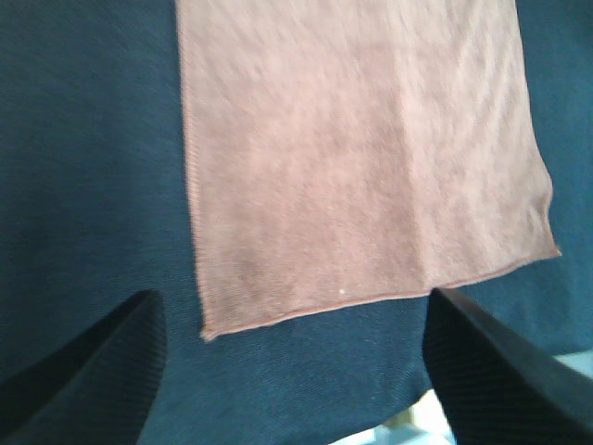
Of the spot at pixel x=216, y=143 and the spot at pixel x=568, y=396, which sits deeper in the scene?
The spot at pixel x=216, y=143.
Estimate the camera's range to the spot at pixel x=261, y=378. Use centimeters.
25.4 cm.
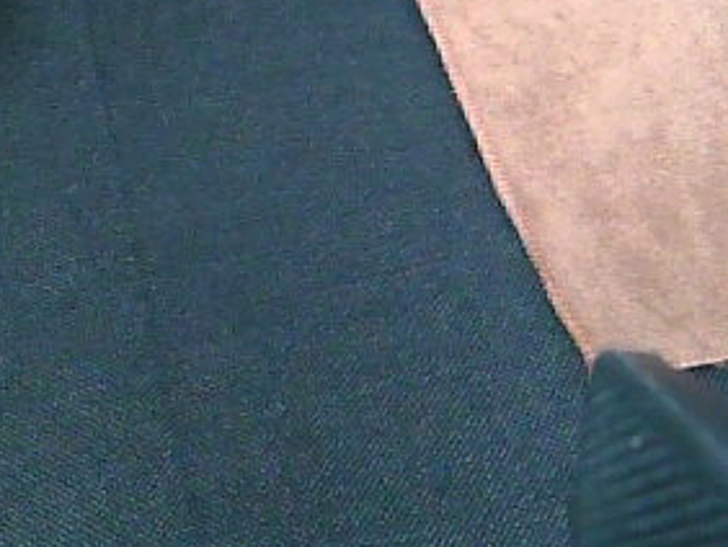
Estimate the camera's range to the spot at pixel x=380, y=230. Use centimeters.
42.6 cm.
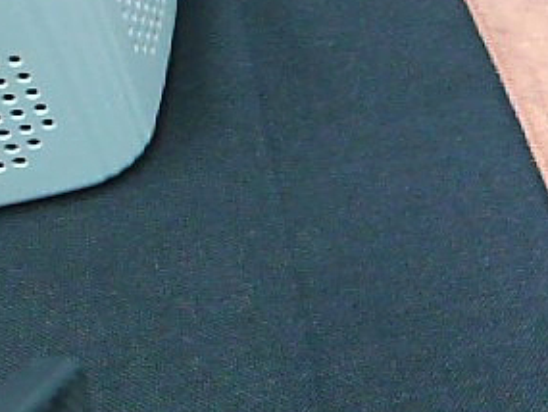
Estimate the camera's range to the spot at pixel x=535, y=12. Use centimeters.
50.9 cm.
